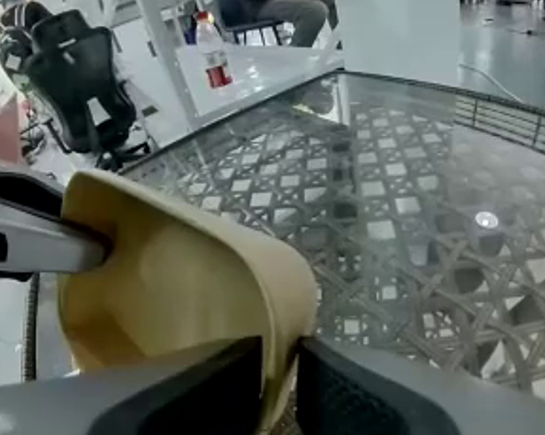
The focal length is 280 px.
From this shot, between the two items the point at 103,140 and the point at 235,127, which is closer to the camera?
the point at 235,127

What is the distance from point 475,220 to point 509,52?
7.385 feet

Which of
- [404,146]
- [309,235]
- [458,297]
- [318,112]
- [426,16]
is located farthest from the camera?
[426,16]

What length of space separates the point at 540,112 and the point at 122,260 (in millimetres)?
485

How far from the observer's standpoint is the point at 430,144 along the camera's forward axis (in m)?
0.297

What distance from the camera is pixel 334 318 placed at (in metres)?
0.192

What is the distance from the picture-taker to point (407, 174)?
27.2 centimetres

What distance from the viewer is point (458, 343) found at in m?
0.151

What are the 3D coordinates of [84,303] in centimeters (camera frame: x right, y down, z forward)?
(-12.9, 6.0, 17.4)

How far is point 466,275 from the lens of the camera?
0.588 feet

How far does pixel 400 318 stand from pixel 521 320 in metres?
0.082

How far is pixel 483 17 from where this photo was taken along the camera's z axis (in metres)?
2.452

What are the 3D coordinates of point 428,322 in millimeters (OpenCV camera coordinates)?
(102, 70, 167)

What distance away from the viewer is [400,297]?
18.6 cm

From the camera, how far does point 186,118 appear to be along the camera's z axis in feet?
1.939

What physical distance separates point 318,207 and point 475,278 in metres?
0.152

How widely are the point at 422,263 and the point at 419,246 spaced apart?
0.017 m

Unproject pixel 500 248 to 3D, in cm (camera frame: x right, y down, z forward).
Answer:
(17.4, 2.6, 18.3)

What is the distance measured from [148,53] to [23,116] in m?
2.412

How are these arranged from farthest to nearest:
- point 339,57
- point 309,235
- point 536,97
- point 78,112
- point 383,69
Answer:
point 78,112
point 536,97
point 339,57
point 383,69
point 309,235

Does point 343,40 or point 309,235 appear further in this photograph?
point 343,40

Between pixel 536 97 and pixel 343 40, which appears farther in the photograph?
pixel 536 97

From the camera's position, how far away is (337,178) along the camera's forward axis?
0.980 ft
